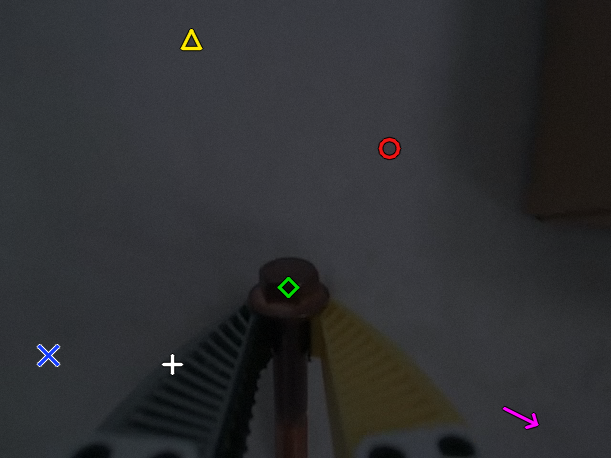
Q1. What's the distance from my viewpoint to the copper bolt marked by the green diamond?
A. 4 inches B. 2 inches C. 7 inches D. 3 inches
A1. A

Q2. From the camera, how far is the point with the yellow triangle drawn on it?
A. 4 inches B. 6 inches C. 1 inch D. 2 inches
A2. B

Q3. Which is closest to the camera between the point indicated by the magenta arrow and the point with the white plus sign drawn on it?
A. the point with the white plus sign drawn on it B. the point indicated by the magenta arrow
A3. A

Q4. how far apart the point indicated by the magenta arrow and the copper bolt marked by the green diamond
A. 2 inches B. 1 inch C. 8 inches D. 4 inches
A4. D

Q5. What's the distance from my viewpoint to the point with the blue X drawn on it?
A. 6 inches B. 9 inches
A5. A

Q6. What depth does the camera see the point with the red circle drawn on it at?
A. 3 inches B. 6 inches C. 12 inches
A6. B

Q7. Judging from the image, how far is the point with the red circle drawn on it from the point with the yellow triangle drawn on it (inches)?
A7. 3 inches

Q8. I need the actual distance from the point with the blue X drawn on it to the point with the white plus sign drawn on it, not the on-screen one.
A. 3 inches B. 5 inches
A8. A

